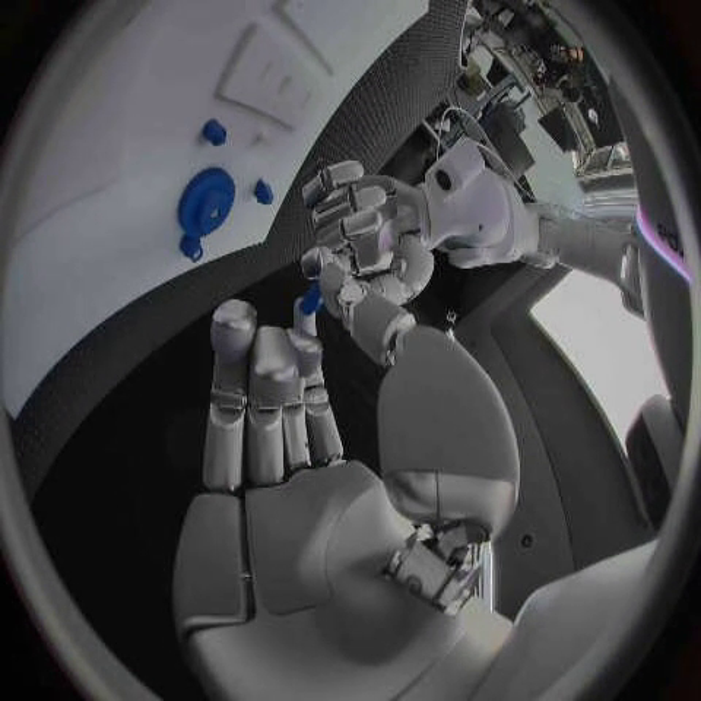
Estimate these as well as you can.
how far away is the spot at (485, 291) from the camera in this shot
In metres, please. Roughly is fine. Format: JSON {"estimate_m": 2.55}
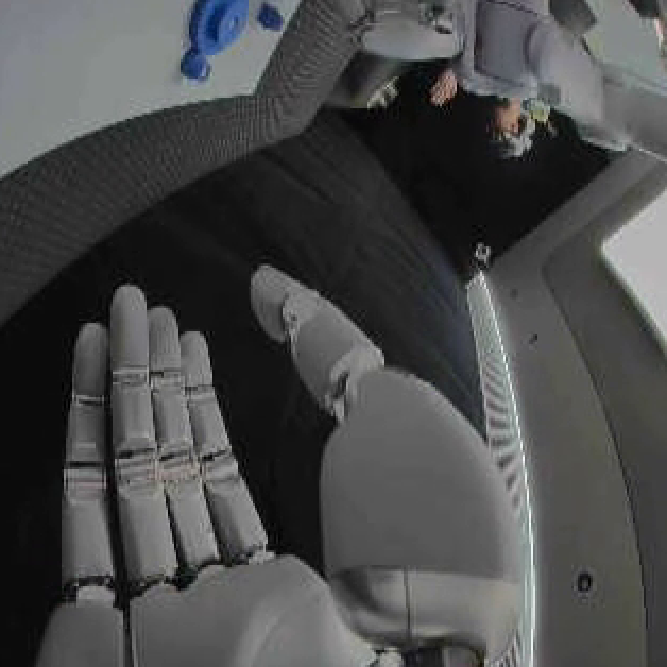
how far away is the spot at (94, 211) from the camera in this shot
In metres, please. Roughly is fine. Format: JSON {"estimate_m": 0.19}
